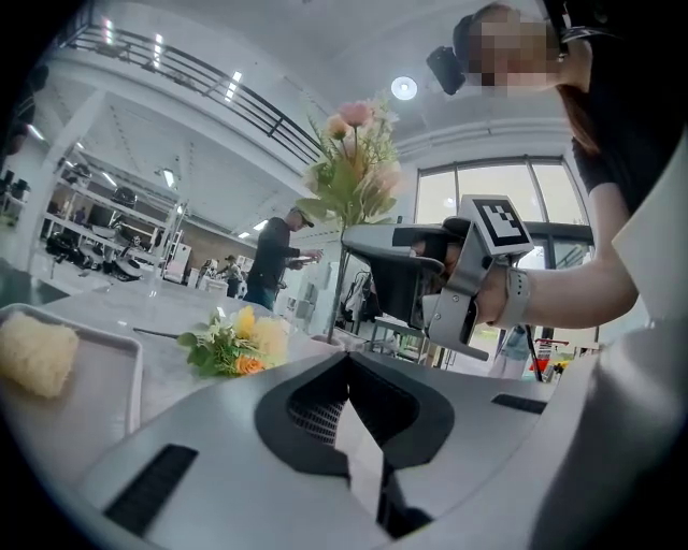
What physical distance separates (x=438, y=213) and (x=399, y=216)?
77.9 cm

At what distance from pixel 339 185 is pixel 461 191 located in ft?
12.215

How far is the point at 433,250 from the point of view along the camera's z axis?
124 mm

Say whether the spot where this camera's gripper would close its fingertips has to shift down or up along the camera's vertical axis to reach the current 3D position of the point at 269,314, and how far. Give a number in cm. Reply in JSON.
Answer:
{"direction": "down", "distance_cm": 15.1}

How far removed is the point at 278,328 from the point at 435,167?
4517 mm

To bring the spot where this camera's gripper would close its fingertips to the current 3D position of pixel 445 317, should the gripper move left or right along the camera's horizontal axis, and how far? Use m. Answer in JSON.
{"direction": "right", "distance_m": 0.070}

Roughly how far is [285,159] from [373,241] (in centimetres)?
260.8

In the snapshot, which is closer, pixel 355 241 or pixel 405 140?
pixel 355 241

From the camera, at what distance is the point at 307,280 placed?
3.538m

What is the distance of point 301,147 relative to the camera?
238.5cm

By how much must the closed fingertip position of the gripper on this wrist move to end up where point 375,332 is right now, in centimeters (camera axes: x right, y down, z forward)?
(38.4, 69.8, 188.0)

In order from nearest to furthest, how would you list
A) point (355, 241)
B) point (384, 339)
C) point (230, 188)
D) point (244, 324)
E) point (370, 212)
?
point (355, 241) < point (370, 212) < point (244, 324) < point (384, 339) < point (230, 188)

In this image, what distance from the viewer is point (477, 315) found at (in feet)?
0.370

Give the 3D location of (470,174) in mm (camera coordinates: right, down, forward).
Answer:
(2613, -2082, 2573)

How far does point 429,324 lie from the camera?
119 mm

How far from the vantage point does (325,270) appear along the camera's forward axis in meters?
3.464

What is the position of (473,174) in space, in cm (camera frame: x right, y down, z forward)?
(266.1, -206.8, 252.8)

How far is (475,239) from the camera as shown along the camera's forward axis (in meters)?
0.102

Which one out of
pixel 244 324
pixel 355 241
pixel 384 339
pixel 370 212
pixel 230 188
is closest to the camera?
pixel 355 241

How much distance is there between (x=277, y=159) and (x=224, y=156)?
0.774m

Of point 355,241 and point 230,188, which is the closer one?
point 355,241

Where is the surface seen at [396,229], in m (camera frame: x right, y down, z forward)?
(0.043, -0.038, 0.132)

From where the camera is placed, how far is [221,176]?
7.444ft

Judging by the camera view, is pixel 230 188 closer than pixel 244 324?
No

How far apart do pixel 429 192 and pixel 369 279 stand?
2379 millimetres

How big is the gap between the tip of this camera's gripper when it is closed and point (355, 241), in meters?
0.093

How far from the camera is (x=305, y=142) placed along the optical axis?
95.11 inches
